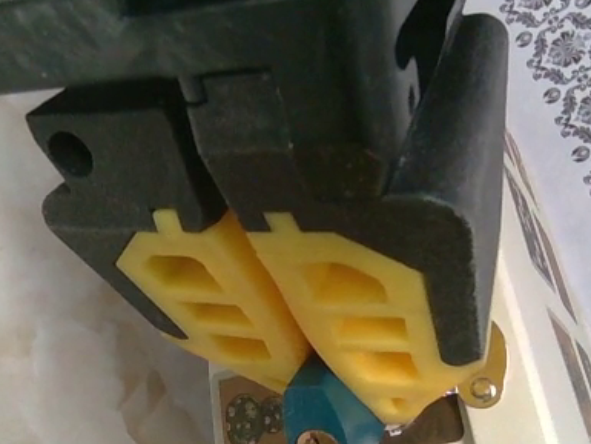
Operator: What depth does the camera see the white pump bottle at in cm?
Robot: I can't spot any white pump bottle.
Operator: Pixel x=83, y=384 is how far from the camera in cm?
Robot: Roughly 18.6 cm from the viewpoint.
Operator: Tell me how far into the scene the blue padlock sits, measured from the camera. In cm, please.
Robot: I'd estimate 9.7 cm.
